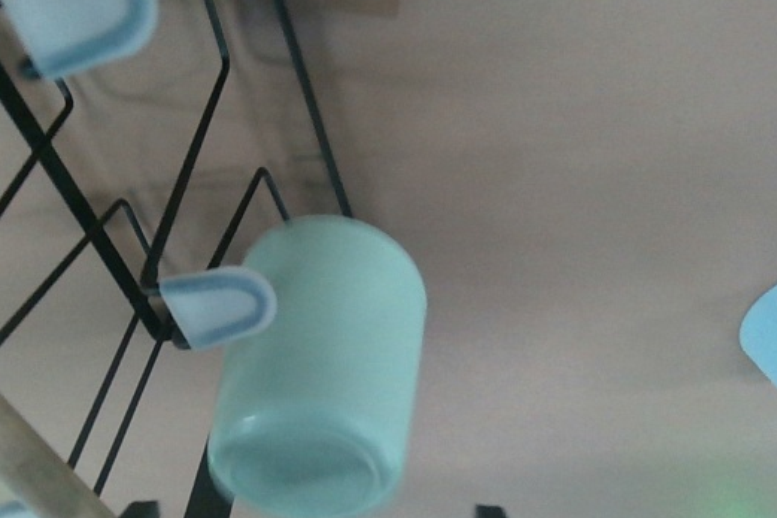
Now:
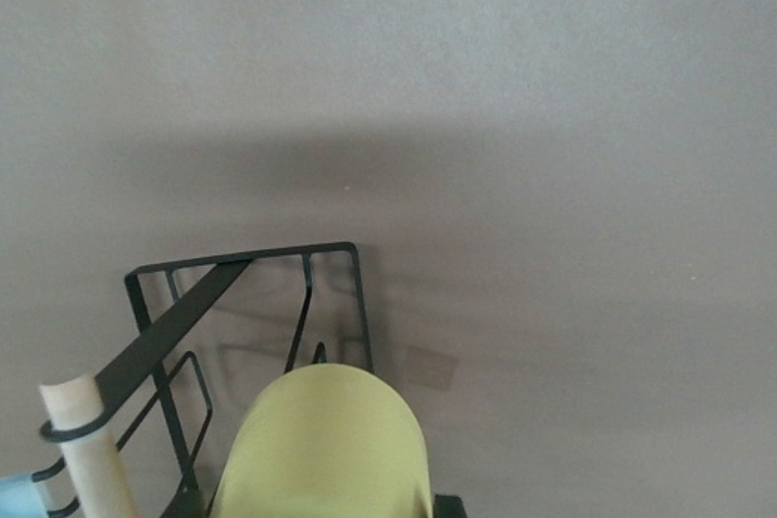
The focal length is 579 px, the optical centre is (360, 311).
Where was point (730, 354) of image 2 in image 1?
out of view
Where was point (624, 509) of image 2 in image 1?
[653, 170]
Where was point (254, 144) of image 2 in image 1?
out of view
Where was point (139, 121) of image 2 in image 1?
out of view
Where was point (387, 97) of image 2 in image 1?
out of view
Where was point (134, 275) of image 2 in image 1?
out of view
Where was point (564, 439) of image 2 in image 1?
[570, 72]
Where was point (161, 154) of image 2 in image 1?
out of view
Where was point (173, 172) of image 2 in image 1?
out of view
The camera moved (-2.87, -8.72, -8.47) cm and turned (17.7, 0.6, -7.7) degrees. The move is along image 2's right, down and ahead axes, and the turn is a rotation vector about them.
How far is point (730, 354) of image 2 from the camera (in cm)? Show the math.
Same point in image 1: out of view, so can't triangulate
Estimated depth ≈ 31.7 cm
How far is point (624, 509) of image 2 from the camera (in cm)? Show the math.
Same point in image 1: (653, 170)
Lens distortion: small
Corrected for the turn = (653, 170) rotated by (-17.7, -0.6, 7.7) degrees = (645, 390)
Shift in y = 390 − 509 = -119 px
Pixels from centre = 390 − 311 = 79 px
Depth = (focal length × move down − pixels from centre × move ahead) ÷ shift = (579 × (-8.72) − 79 × (-8.47)) ÷ (-119) = (-5048.88 − (-669.13)) ÷ (-119) = -4379.75 ÷ (-119) = 36.8 cm
